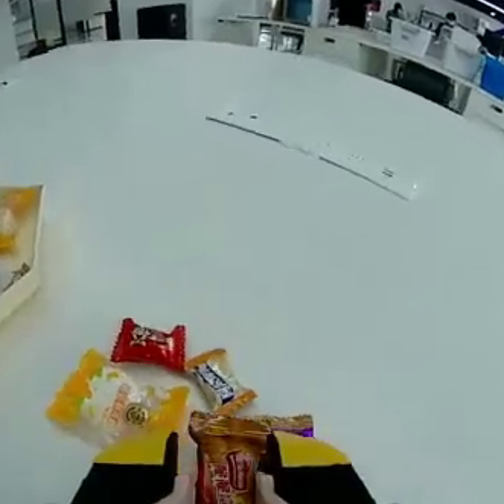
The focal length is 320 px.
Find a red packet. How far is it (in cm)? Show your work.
Position in the image: (143, 344)
Endpoints: (115, 338), (185, 349)
Span in pixels = sqrt((185 - 115)**2 + (349 - 338)**2) = 71 px
Physical span ~ 4.3 cm
Distance from the camera = focal length * physical span / span in pixels = 320 * 4.3 / 71 = 19.4 cm
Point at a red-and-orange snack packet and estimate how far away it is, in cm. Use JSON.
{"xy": [235, 469], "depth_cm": 10.2}
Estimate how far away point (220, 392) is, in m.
0.173
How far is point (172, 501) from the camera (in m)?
0.066
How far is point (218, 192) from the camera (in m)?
0.296
